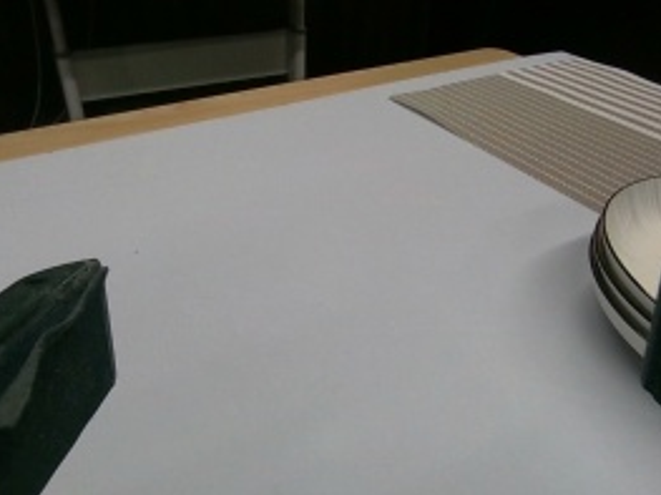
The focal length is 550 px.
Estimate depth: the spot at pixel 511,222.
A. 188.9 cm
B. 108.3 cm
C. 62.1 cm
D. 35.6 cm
D. 35.6 cm

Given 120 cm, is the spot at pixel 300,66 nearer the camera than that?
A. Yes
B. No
B. No

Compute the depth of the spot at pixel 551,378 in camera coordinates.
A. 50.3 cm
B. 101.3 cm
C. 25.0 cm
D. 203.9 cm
C. 25.0 cm

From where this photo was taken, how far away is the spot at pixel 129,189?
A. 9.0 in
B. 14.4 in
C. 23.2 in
B. 14.4 in

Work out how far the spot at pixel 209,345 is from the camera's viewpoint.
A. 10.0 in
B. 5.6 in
A. 10.0 in

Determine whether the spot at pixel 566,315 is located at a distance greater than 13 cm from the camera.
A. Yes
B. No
A. Yes

